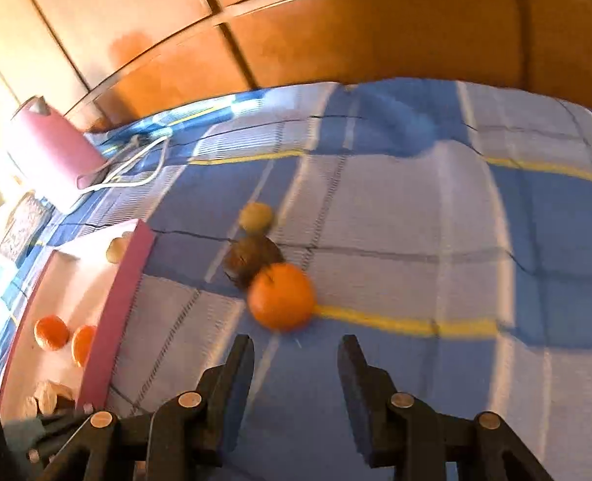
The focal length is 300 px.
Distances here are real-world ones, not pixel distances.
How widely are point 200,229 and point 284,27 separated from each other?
28.7 cm

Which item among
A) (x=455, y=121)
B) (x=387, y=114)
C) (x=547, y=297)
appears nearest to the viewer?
(x=547, y=297)

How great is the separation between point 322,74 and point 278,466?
1.403 ft

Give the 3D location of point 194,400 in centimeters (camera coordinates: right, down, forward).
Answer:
(-2.9, 4.4, 7.3)

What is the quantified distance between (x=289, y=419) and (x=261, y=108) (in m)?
0.38

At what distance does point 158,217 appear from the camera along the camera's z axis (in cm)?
31.2

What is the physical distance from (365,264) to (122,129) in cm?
59.4

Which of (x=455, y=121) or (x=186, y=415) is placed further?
(x=455, y=121)

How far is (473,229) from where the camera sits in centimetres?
17.1

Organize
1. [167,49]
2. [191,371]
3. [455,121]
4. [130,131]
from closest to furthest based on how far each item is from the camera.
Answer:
[191,371]
[455,121]
[167,49]
[130,131]

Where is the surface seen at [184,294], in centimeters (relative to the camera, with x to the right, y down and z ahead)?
(-9.0, 4.2, 22.9)

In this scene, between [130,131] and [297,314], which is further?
[130,131]

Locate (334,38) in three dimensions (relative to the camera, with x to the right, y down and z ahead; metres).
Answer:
(0.048, -0.260, 0.322)

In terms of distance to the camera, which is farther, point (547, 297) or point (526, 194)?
point (526, 194)

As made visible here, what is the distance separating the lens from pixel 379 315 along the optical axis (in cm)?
16.8

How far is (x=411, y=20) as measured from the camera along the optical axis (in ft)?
0.88

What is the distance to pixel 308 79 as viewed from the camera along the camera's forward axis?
1.257ft

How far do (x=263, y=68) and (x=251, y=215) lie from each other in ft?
0.91

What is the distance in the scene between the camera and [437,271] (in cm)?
17.0

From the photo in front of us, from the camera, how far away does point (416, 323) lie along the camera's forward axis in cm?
15.6

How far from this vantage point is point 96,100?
0.51 m

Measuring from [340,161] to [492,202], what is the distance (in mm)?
140

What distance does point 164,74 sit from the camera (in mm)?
428
